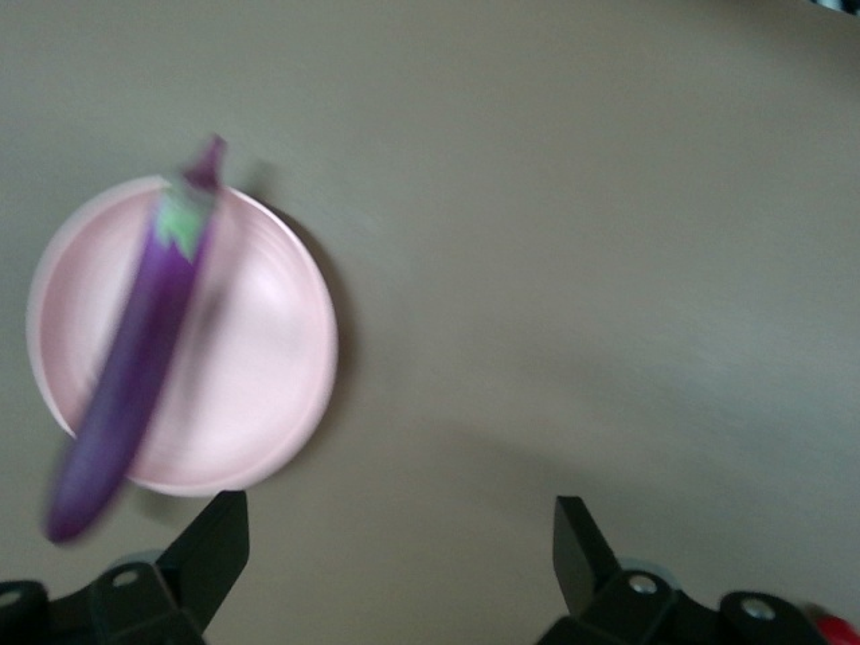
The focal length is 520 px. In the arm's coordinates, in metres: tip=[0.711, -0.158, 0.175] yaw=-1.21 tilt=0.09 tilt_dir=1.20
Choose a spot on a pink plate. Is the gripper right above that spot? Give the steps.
Pink plate: at (246, 393)
Going straight down, the gripper lands at: (437, 415)
Offset right in the image ≈ -0.125 m
Offset up in the image ≈ 0.016 m
Image right, in the arm's axes = (cos(yaw), sin(yaw)) = (cos(-1.21), sin(-1.21)) = (0.353, -0.936)
Image up, in the arm's axes = (-sin(yaw), cos(yaw)) = (0.936, 0.353)
Move = offset right × image right + offset up × image up = -0.125 × (0.353, -0.936) + 0.016 × (0.936, 0.353) = (-0.029, 0.123) m
Target = tip + move = (0.711, -0.158) + (-0.029, 0.123) = (0.682, -0.035) m
Distance to move = √((-0.029)² + 0.123²) = 0.126 m
Lined up (within 0.02 m)? 0.126 ≥ 0.02, so no
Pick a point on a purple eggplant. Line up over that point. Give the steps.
Purple eggplant: at (112, 429)
Going straight down, the gripper lands at: (437, 415)
Offset right in the image ≈ -0.181 m
Offset up in the image ≈ 0.004 m
Image right, in the arm's axes = (cos(yaw), sin(yaw)) = (cos(-1.21), sin(-1.21)) = (0.353, -0.936)
Image up, in the arm's axes = (-sin(yaw), cos(yaw)) = (0.936, 0.353)
Move = offset right × image right + offset up × image up = -0.181 × (0.353, -0.936) + 0.004 × (0.936, 0.353) = (-0.060, 0.171) m
Target = tip + move = (0.711, -0.158) + (-0.060, 0.171) = (0.651, 0.013) m
Distance to move = √((-0.060)² + 0.171²) = 0.181 m
Lined up before moving (within 0.02 m)? 0.181 ≥ 0.02, so no
